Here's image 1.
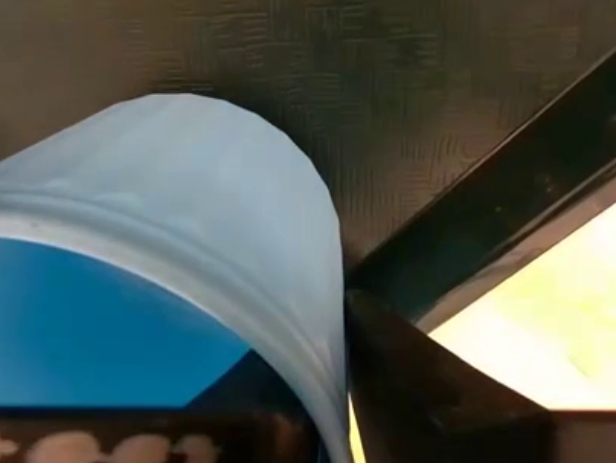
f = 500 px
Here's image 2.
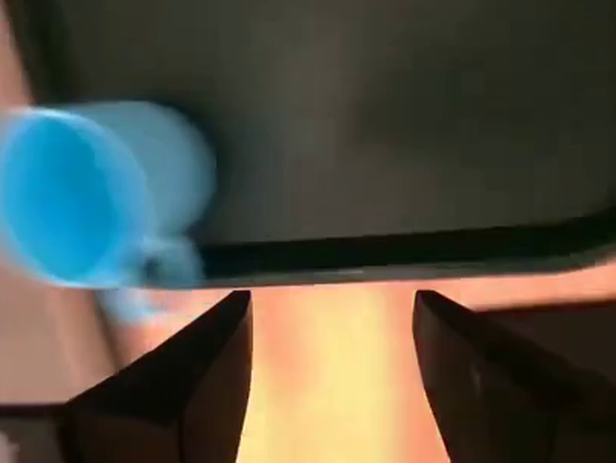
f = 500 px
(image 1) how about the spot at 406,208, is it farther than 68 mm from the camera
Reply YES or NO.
YES
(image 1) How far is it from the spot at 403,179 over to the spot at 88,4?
90 mm
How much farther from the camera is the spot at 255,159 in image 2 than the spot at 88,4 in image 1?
165 mm
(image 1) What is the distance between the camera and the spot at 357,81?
120 mm
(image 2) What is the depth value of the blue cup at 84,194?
267 mm
